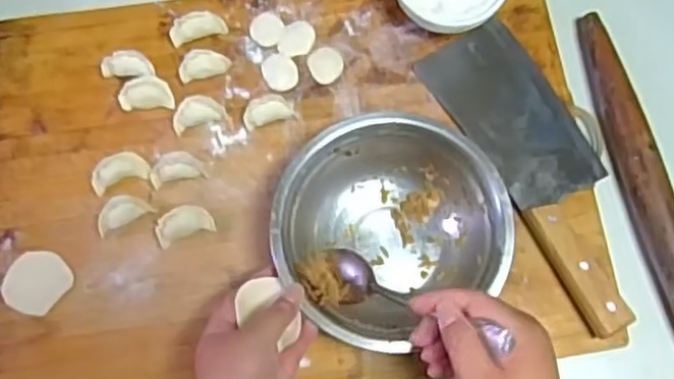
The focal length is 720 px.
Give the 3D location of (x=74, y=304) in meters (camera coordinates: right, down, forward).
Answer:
(-0.208, 0.091, 0.565)

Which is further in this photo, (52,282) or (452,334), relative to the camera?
(52,282)

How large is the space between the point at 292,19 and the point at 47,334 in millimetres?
330

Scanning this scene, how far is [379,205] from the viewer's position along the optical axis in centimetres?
58.7

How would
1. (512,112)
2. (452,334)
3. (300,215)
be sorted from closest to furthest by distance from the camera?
(452,334) → (300,215) → (512,112)

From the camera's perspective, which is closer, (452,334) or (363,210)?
(452,334)

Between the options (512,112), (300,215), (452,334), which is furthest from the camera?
(512,112)

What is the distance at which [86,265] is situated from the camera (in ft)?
1.876

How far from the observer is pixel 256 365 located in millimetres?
448

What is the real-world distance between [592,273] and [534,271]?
0.146 ft

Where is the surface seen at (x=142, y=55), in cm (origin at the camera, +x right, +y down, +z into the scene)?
(-16.6, -11.4, 60.8)

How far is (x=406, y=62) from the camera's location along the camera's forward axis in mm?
619

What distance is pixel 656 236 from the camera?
587 millimetres

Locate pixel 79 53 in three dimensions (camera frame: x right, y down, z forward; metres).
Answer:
(-0.222, -0.118, 0.617)

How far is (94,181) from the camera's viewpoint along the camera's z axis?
22.55 inches

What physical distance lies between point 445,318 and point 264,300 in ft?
0.466

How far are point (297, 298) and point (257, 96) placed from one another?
0.199m

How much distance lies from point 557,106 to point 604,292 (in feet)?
0.534

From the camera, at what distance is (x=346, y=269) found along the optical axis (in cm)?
52.0

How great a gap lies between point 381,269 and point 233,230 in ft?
0.408

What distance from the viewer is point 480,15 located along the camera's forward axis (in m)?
0.586

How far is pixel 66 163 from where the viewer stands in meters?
0.592
